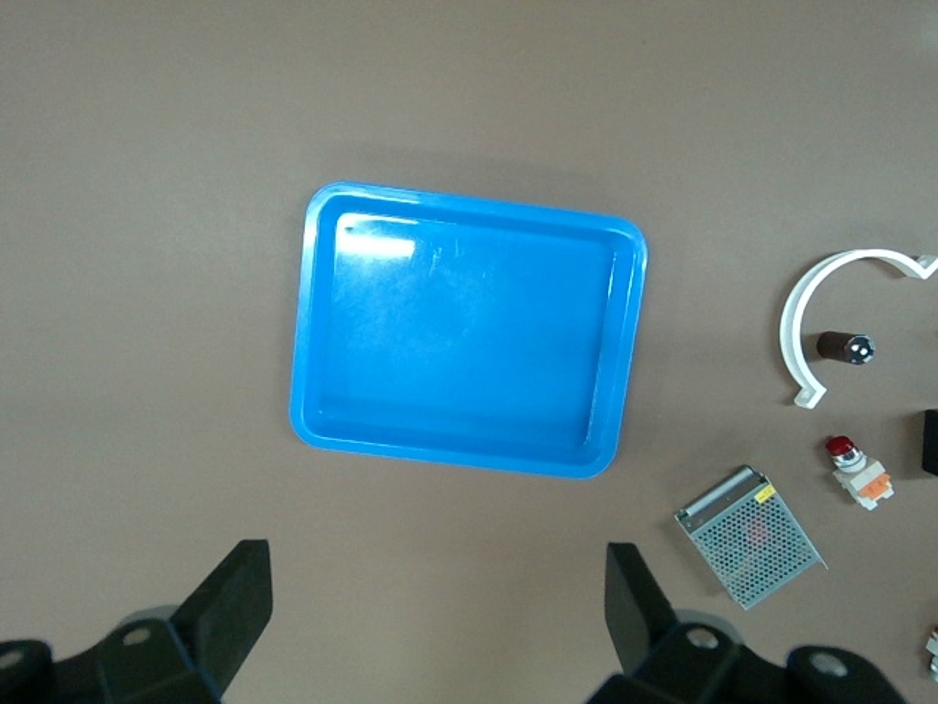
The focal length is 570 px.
Input: Going 0.7 meters along the direction the fingers point: short of the blue tray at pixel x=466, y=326 still? Reply YES or NO.
Output: NO
Input: How far to the side of the end effector does the blue tray lie?
Output: Right by 0.002 meters
